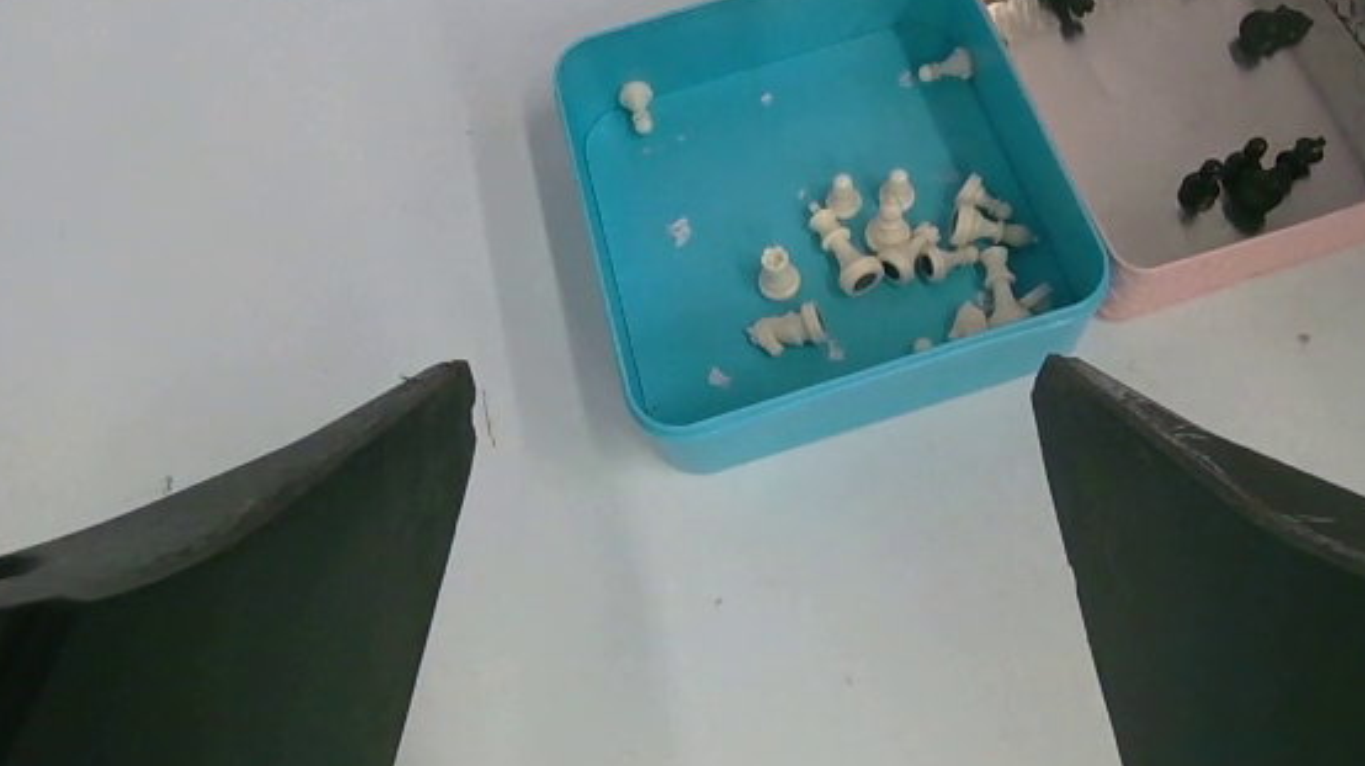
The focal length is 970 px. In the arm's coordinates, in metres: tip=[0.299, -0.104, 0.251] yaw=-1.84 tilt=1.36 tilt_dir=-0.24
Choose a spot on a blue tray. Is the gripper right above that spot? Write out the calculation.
Blue tray: pixel (787, 87)
Spot straight below the gripper: (828, 602)
Gap right in the image: about -0.012 m
Gap up in the image: about 0.233 m
Image right, in the arm's axes = (cos(yaw), sin(yaw)) = (cos(-1.84), sin(-1.84)) = (-0.266, -0.964)
Image up, in the arm's axes = (-sin(yaw), cos(yaw)) = (0.964, -0.266)
Move = gap right * image right + gap up * image up = -0.012 * (-0.266, -0.964) + 0.233 * (0.964, -0.266) = (0.228, -0.050) m
New position = tip + move = (0.299, -0.104) + (0.228, -0.050) = (0.527, -0.154) m
Length of the move = sqrt(0.228^2 + (-0.050)^2) = 0.233 m
Lined up (within 0.02 m)? 0.233 >= 0.02, so no
